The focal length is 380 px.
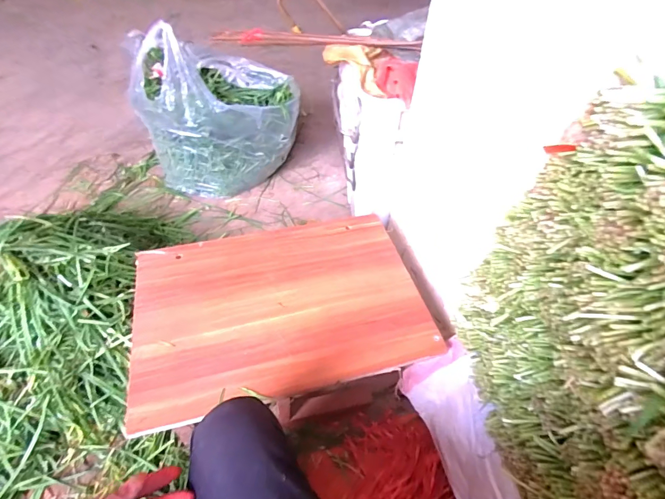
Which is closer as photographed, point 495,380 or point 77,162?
point 495,380

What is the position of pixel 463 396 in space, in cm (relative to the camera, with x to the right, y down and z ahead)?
(25.0, 28.0, 72.3)

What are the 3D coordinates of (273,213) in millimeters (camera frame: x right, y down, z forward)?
(-212, -128, 1361)

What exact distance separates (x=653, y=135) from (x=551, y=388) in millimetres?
311

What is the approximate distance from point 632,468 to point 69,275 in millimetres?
986

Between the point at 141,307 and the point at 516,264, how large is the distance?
2.164ft

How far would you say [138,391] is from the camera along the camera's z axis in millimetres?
607

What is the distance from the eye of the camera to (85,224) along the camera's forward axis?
38.19 inches

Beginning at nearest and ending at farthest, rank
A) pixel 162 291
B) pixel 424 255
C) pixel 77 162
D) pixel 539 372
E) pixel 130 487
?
pixel 130 487
pixel 539 372
pixel 162 291
pixel 424 255
pixel 77 162

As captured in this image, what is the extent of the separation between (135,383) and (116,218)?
716 mm

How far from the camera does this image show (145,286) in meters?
0.764

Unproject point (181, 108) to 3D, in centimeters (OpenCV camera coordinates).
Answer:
(-43.2, -40.5, 109.1)

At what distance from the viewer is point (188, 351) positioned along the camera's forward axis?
66.9cm

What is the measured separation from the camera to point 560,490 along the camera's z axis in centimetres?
46.9

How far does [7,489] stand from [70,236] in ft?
1.704

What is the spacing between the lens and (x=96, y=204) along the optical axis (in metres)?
1.326

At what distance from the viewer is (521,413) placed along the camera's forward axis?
21.02 inches

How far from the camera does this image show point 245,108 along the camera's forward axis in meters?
1.164

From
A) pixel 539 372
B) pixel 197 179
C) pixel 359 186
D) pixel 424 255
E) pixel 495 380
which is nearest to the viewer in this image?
pixel 539 372

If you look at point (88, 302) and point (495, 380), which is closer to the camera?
point (495, 380)

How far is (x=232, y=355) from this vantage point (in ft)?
2.189

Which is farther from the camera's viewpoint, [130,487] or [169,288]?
[169,288]

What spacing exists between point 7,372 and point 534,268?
38.25 inches
